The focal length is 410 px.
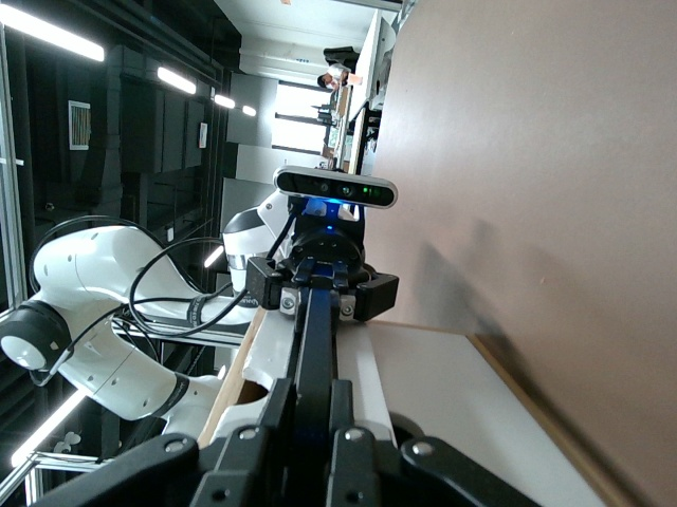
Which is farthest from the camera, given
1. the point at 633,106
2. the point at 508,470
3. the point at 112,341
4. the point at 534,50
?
the point at 112,341

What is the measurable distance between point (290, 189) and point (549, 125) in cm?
21.0

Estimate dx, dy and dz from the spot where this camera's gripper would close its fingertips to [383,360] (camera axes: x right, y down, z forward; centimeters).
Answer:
(3.9, 1.1, 11.0)

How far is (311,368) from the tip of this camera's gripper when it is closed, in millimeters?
14

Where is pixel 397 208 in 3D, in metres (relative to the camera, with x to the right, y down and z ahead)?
(0.119, -0.100, 0.876)

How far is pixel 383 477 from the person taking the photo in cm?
10.7

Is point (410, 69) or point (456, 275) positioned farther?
point (410, 69)

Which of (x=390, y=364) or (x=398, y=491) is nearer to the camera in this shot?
(x=398, y=491)

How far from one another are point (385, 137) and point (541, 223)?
948 millimetres

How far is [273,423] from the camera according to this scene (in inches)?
4.96

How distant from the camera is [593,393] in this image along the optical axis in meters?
0.23

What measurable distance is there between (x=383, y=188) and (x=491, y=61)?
9.29 inches

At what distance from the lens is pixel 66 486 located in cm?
9.7

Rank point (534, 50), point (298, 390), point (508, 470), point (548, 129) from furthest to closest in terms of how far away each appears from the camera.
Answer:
1. point (534, 50)
2. point (548, 129)
3. point (508, 470)
4. point (298, 390)

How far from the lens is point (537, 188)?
320 mm

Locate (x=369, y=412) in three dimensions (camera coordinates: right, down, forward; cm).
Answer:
(1.3, 7.0, 18.2)

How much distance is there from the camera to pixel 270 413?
0.432 feet

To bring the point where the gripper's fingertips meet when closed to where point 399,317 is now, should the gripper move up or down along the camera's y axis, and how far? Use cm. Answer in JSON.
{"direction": "down", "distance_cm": 4.8}

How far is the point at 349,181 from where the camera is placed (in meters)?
0.34

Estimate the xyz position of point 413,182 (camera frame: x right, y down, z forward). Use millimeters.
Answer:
(133, -136, 761)

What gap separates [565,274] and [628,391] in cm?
8.6

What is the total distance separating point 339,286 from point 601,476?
0.18 metres

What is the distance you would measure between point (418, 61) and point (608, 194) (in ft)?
2.40

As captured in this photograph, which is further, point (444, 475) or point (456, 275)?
point (456, 275)

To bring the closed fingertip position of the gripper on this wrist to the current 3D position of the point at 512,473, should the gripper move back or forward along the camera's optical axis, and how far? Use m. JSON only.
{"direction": "forward", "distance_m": 0.022}

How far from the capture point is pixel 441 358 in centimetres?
29.6

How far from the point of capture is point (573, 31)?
298 mm
